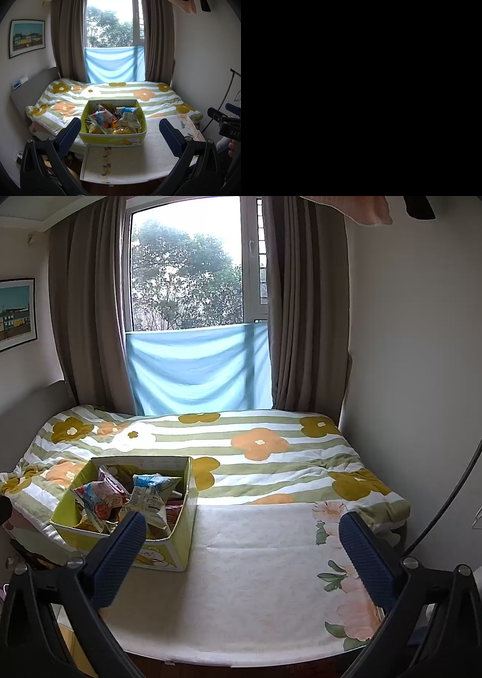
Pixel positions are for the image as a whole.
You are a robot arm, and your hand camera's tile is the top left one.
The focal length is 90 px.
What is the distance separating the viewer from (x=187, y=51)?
96.1 centimetres

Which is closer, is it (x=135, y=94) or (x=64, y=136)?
(x=64, y=136)

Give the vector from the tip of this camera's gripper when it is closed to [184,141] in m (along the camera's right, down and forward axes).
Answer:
(0.061, 0.012, -0.067)

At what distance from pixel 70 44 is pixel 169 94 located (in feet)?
5.878

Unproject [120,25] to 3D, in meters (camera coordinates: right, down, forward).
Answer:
(0.003, -1.199, 1.340)

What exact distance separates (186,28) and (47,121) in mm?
2003

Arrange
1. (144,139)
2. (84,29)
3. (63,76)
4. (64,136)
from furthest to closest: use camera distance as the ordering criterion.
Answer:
(63,76)
(84,29)
(144,139)
(64,136)

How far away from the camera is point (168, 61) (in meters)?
1.406

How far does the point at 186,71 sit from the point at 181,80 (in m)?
0.195

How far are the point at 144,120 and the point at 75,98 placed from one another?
996 millimetres

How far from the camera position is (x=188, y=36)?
2.774 feet

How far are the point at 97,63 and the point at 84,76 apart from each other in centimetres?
35.4

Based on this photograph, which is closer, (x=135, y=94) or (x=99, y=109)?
(x=99, y=109)

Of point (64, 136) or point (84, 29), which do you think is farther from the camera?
point (84, 29)

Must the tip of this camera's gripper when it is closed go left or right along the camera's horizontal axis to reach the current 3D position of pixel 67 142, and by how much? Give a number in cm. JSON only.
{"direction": "left", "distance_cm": 5.6}

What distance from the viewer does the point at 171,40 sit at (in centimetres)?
121.8

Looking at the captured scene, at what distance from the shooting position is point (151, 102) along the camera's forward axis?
106.5cm

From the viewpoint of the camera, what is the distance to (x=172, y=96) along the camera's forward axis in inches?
42.99

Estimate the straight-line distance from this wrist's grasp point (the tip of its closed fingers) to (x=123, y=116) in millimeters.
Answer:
292

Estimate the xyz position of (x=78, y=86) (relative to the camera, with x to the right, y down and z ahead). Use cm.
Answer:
(-68.7, -9.0, 141.0)

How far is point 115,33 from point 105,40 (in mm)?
231

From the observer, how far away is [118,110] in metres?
0.494

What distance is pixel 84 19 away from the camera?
1.149m

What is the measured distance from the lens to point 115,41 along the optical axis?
4.851ft

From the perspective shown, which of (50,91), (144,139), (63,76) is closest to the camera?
(144,139)

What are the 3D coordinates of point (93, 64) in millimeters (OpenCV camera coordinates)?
(-501, -514, 1626)

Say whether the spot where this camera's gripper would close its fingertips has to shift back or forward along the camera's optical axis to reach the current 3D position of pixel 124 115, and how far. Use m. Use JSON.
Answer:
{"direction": "forward", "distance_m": 0.285}
